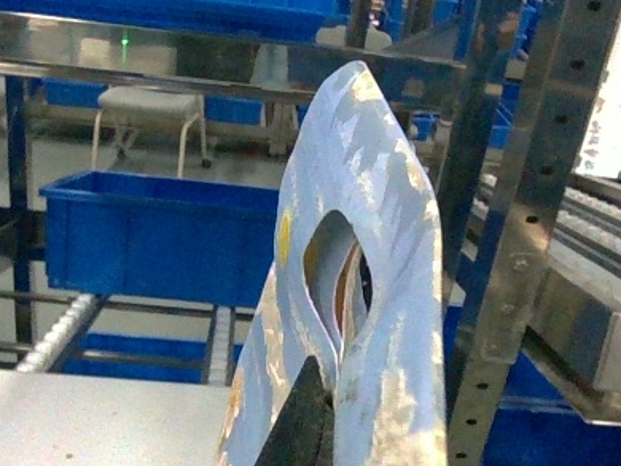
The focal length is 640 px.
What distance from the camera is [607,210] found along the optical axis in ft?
3.88

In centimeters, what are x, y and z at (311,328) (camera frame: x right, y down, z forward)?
(0.0, 1.7, 11.1)

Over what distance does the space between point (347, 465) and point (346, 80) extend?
0.07 metres

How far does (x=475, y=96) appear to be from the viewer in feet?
1.85

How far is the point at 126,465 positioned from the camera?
536mm

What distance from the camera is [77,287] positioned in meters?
1.05

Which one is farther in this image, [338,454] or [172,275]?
[172,275]

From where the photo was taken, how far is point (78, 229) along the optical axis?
1.02 meters

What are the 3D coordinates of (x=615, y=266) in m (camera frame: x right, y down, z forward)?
(0.422, 0.047, 0.909)

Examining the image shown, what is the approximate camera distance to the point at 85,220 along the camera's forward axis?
3.350ft

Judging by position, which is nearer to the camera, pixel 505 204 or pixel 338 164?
pixel 338 164

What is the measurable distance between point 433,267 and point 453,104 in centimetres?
51.7

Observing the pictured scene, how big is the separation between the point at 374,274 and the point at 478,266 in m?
0.61

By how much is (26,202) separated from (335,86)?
130.4cm

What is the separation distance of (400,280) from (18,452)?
1.816ft

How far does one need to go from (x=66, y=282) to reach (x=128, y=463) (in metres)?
0.58

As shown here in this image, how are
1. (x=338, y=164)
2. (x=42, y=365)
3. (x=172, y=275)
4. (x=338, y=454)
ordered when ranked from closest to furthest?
1. (x=338, y=454)
2. (x=338, y=164)
3. (x=42, y=365)
4. (x=172, y=275)

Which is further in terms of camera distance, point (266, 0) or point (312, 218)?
point (266, 0)

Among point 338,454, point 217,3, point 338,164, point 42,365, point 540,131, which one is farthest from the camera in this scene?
point 42,365

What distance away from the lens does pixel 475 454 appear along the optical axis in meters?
0.73

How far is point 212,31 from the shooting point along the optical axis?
0.56 m

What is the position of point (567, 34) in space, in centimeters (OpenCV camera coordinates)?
(22.2, -17.2, 56.3)

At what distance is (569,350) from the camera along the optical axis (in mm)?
594
